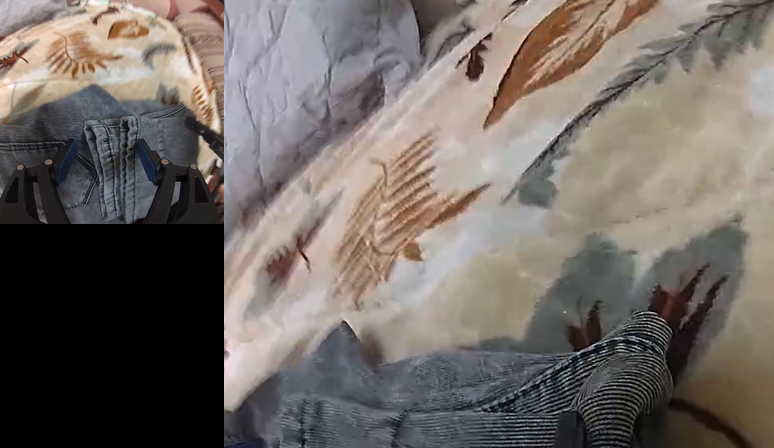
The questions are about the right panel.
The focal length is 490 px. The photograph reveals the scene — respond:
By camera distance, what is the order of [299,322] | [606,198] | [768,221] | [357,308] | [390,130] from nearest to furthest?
[768,221] < [606,198] < [357,308] < [299,322] < [390,130]

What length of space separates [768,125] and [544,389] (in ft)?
0.467

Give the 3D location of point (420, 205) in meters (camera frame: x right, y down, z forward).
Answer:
(-0.052, -0.013, 0.322)

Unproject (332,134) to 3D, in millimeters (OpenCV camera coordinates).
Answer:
(-188, -103, 518)

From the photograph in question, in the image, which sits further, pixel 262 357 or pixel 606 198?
pixel 262 357

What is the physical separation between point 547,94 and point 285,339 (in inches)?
10.71

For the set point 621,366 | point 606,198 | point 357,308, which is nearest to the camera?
point 621,366

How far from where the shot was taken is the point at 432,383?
0.180 metres

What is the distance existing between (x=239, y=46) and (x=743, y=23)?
0.535 meters

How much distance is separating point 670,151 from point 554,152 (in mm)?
67

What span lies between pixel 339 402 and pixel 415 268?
103mm

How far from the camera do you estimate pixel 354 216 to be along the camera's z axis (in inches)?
15.45

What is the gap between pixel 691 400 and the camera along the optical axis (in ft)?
0.454

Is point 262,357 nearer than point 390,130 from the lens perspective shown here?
Yes

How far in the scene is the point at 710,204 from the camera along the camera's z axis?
0.178 meters

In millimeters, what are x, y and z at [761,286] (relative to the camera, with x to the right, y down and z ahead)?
(87, 19, 145)

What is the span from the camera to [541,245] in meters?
0.218

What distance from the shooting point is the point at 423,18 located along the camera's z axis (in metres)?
0.605

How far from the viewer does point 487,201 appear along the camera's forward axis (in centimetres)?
26.9

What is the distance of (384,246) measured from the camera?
32.5 cm

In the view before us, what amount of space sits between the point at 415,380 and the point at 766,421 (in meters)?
0.133

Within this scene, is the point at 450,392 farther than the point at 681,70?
No

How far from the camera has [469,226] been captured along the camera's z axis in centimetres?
26.5
